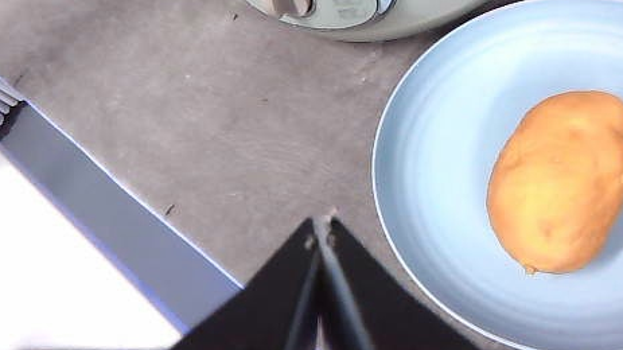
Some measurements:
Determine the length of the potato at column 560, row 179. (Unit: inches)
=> 3.6
